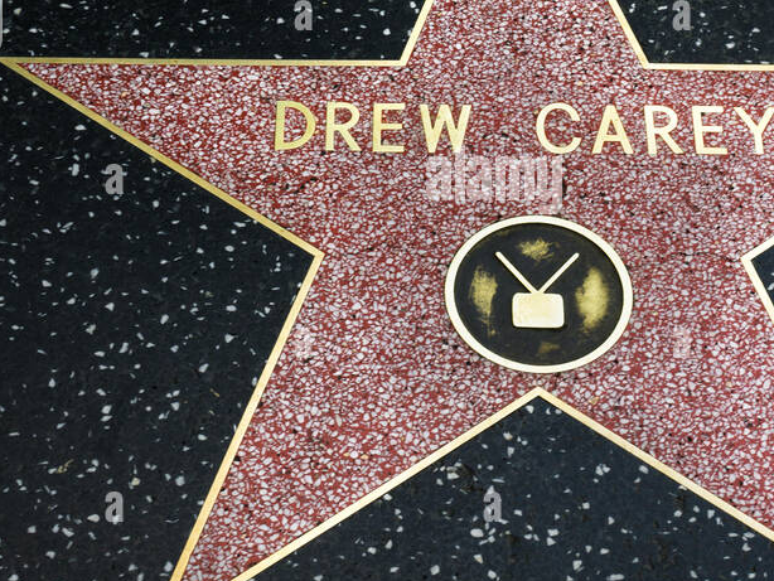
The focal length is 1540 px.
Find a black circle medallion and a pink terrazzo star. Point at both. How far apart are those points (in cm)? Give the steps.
Black circle medallion: pixel (537, 293), depth ≈ 127.2 cm
Pink terrazzo star: pixel (643, 202), depth ≈ 131.0 cm
Difference in the image plane ≈ 11.9 cm
Depth difference = 131.0 − 127.2 = 3.8 cm
Distance = √(difference in the image plane² + depth difference²) = √(11.9² + 3.8²) = 12.5 cm
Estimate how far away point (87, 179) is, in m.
1.311
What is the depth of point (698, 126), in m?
1.338
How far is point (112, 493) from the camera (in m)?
1.194
